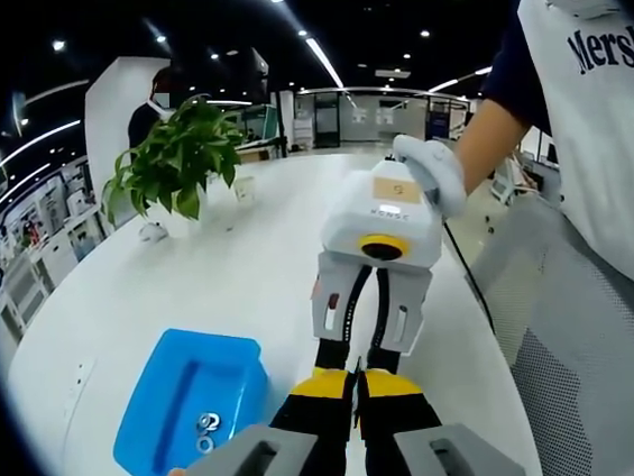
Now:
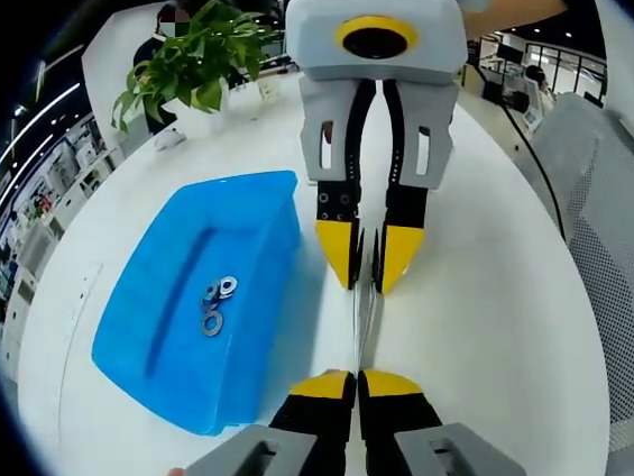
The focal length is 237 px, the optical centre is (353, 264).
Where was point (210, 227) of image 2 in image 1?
[195, 361]
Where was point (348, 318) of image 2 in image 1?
hidden
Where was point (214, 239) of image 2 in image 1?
[200, 373]
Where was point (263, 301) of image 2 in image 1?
hidden
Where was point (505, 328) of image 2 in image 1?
hidden
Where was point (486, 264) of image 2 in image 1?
hidden
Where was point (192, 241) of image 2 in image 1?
[181, 372]
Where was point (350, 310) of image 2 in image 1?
hidden
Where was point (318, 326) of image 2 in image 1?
hidden
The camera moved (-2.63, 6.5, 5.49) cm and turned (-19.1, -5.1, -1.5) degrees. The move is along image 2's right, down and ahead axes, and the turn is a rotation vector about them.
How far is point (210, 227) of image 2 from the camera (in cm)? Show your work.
Same point in image 1: (195, 361)
Lens distortion: too large to triangulate
Depth ~ 19.7 cm
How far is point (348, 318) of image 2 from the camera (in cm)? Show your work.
Same point in image 1: hidden, so can't triangulate
Depth ~ 14.4 cm
